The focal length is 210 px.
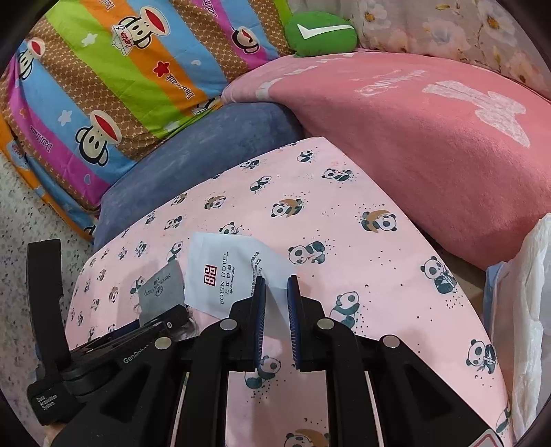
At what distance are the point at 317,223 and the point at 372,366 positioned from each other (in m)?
0.161

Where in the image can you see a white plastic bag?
(527,309)

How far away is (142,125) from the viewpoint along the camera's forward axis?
0.640 m

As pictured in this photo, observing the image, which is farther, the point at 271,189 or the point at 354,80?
the point at 354,80

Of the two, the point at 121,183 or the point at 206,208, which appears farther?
the point at 121,183

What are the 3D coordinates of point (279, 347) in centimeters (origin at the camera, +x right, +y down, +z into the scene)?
(0.2, 8.9, 14.8)

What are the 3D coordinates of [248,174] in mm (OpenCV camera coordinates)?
(-44, -88, 319)

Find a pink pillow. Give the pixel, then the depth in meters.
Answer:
[430,144], 0.240 meters

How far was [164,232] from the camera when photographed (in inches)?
11.74

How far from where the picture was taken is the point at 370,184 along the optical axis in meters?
0.222

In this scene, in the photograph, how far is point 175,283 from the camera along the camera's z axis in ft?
0.724

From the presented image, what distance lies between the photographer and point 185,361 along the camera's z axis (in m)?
0.063

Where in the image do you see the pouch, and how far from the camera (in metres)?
(161, 289), 0.224 metres

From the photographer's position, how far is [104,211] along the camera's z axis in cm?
53.8

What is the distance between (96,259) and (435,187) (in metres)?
0.706

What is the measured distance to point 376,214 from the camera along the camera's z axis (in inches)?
7.64

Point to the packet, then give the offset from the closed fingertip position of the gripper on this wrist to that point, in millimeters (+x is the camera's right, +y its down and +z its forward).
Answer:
(224,271), offset (-37, -9, 13)

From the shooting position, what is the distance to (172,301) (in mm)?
204

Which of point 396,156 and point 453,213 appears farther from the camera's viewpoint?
point 396,156

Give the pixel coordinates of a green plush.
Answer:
(320, 31)

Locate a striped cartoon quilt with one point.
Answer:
[103, 86]

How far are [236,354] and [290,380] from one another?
92 mm

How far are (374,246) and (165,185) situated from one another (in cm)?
50.5
